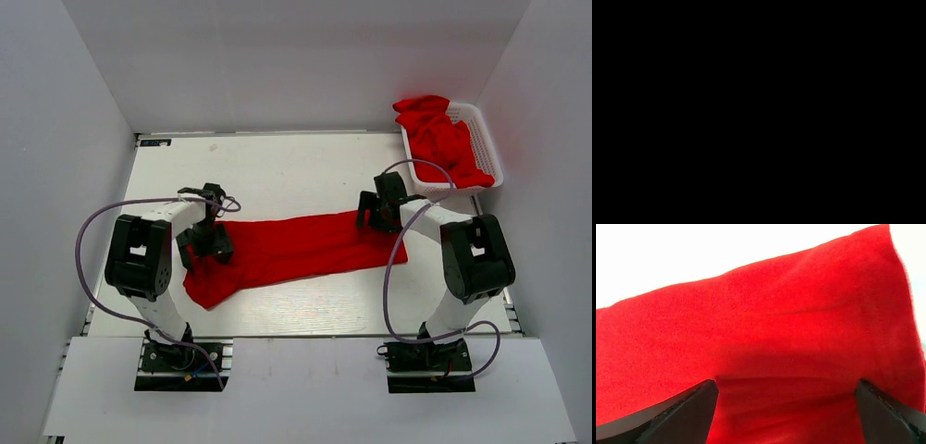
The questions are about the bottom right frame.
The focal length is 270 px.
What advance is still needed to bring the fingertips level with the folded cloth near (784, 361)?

around 0.3 inches

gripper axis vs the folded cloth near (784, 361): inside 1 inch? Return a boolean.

true

